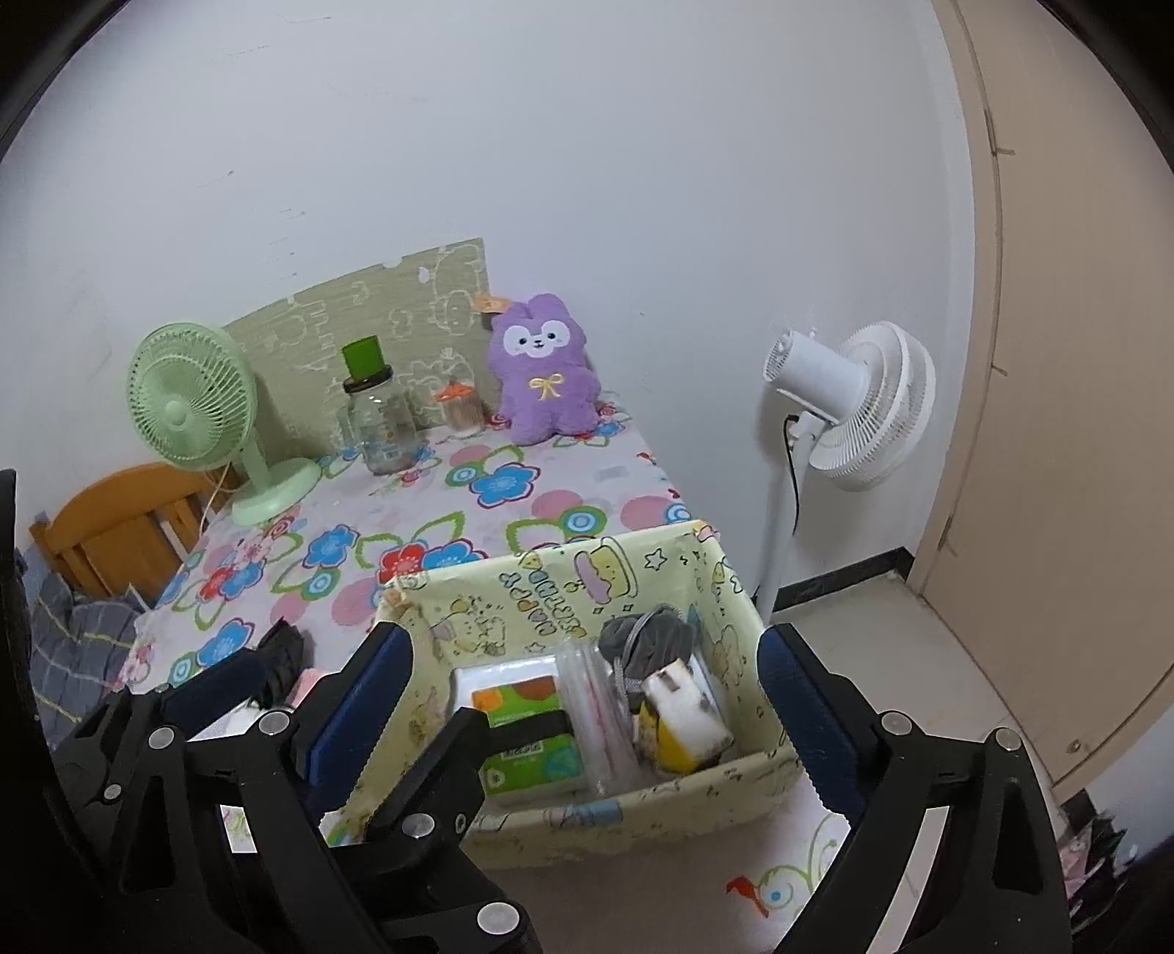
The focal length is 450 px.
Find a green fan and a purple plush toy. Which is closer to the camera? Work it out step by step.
Green fan: at (213, 398), depth ≈ 41.0 cm
Purple plush toy: at (536, 346), depth ≈ 58.0 cm
Comparison: 41.0 < 58.0
Answer: green fan
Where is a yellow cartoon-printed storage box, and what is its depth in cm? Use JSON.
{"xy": [507, 607], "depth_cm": 26.6}
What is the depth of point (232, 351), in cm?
41.0
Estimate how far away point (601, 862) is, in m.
0.186
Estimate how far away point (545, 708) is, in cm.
24.3
